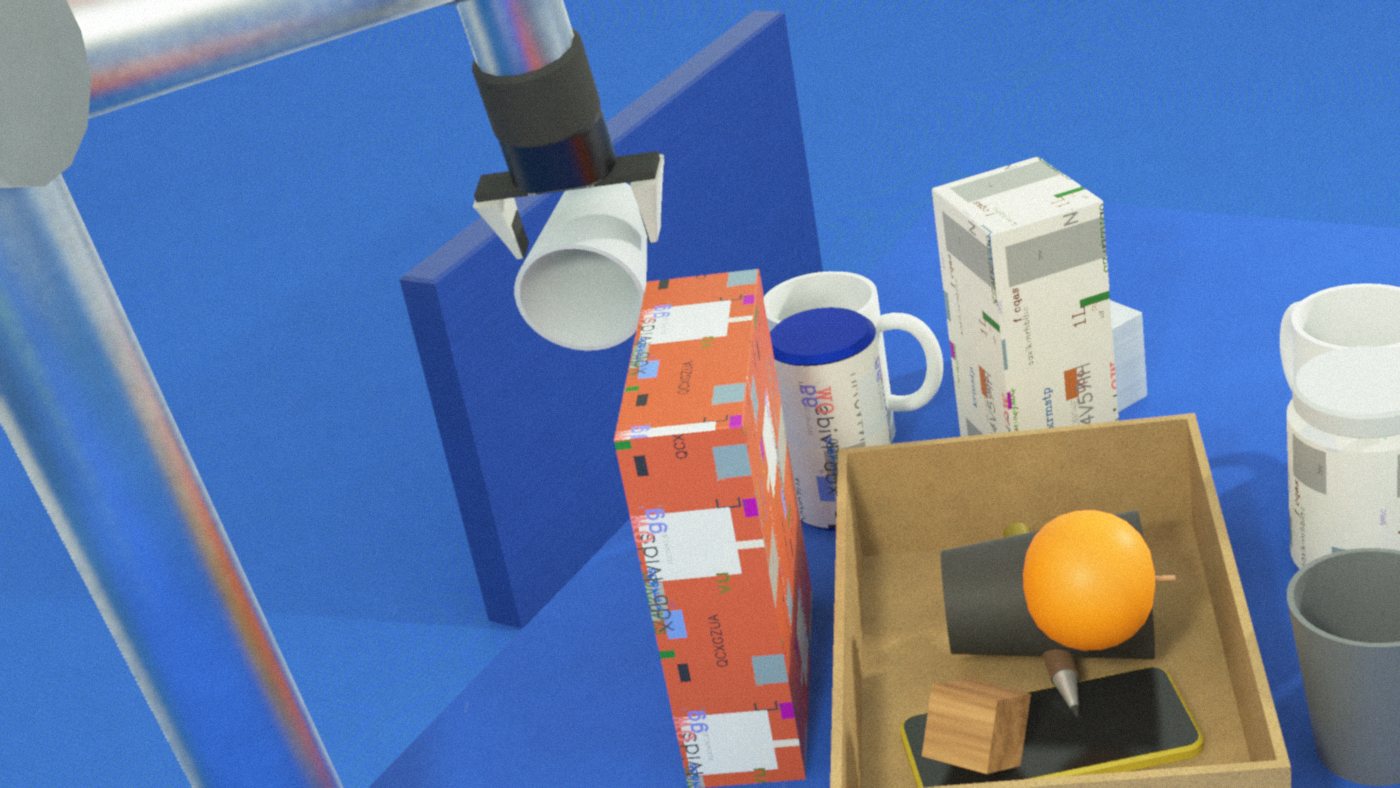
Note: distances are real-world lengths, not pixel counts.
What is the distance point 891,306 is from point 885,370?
187 mm

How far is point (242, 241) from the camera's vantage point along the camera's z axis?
3.833 m

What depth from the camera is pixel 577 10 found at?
15.393 feet

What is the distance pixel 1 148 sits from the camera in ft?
2.062

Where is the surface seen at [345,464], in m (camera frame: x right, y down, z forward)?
(-0.525, 0.104, 3.034)

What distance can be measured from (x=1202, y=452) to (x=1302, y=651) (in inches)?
6.92

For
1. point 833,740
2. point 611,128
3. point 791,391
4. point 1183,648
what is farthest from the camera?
point 611,128

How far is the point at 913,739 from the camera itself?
3.408 ft

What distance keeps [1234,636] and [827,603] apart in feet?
0.820

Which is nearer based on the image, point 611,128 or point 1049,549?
point 1049,549

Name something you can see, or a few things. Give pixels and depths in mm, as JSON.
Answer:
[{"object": "box", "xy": [1026, 300], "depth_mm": 1160}, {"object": "cup", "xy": [584, 280], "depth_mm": 1221}]

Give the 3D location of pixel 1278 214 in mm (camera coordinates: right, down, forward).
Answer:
(916, -284, 3243)

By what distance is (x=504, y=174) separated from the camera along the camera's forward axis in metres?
1.175

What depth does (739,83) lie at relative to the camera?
287.4cm

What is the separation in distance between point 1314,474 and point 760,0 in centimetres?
359.5

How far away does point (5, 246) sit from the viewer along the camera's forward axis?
0.661m

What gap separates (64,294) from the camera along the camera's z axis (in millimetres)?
681

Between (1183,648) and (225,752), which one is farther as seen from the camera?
(1183,648)
